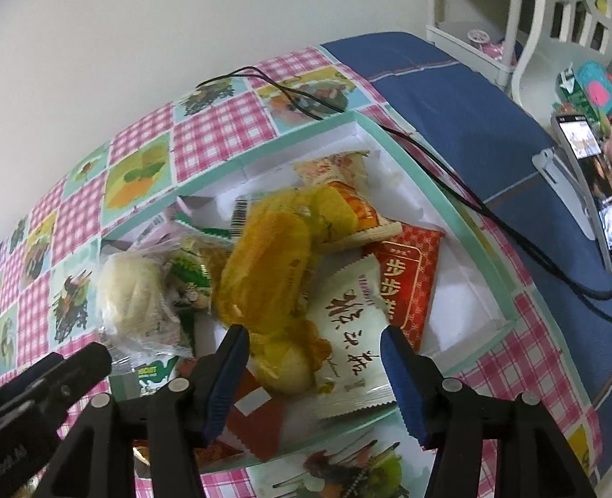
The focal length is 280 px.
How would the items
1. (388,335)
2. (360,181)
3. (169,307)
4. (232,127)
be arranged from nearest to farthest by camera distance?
1. (388,335)
2. (169,307)
3. (360,181)
4. (232,127)

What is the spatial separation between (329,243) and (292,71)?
304 millimetres

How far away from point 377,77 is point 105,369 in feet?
1.320

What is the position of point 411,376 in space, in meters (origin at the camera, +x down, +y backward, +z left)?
(0.039, -0.076, -0.032)

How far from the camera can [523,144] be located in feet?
0.765

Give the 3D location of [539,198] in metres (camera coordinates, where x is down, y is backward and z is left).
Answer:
(-0.050, -0.201, -0.224)

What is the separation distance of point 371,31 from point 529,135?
34.4 centimetres

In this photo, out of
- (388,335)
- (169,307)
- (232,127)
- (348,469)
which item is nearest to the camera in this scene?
(388,335)

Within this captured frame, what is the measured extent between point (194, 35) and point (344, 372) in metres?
0.475

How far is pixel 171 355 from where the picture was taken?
170mm

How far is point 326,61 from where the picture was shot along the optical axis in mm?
352

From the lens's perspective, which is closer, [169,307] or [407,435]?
[407,435]

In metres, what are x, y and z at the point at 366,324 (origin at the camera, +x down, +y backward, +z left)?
(0.043, -0.154, -0.034)

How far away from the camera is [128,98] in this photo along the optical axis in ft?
1.143

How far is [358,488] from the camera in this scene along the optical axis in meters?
0.131

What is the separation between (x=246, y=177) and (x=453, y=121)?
0.755 ft

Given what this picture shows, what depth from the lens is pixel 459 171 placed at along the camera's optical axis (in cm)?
22.9

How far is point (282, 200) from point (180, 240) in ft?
0.276

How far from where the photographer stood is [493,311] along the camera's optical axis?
160mm

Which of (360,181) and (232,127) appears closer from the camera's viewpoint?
(360,181)

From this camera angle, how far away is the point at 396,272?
0.183 m

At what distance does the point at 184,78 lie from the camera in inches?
14.49
